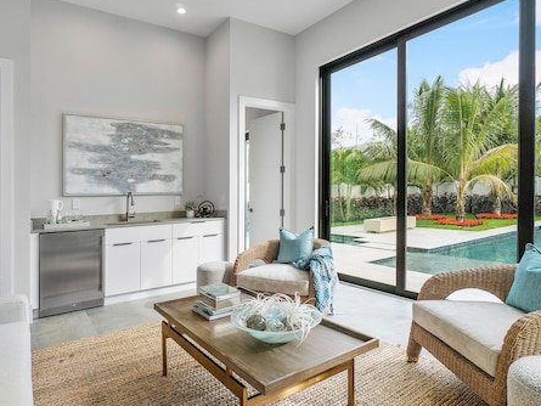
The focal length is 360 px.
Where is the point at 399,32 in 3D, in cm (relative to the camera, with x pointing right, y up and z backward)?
(129, 173, -365)

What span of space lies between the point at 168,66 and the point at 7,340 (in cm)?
371

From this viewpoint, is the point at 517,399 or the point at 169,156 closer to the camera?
the point at 517,399

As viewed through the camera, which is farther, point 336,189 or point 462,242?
point 336,189

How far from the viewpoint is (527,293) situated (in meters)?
2.05

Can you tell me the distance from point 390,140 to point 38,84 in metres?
3.77

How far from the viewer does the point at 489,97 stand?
306 cm

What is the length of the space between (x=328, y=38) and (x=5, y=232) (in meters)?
3.96

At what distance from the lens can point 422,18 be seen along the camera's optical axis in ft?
11.1

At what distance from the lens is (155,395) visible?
6.51ft

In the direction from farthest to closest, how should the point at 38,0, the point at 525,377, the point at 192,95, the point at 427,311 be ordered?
the point at 192,95 > the point at 38,0 > the point at 427,311 > the point at 525,377

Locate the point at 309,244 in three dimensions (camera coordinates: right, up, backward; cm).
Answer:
(35, -39, -335)

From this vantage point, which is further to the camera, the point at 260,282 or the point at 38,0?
the point at 38,0

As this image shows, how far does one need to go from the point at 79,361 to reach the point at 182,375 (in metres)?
0.75

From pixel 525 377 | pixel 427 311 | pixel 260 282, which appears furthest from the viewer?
pixel 260 282

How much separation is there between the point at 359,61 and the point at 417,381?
3363mm

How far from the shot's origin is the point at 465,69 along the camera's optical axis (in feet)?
10.6

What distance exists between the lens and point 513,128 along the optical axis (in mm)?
2864

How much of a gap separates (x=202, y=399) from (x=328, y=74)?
3.90m

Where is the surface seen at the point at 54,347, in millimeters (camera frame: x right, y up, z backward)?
(-1590, -1055, -2592)

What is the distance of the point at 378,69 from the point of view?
13.1ft

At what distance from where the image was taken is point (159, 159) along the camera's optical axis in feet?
14.4

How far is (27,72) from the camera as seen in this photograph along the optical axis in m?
3.02
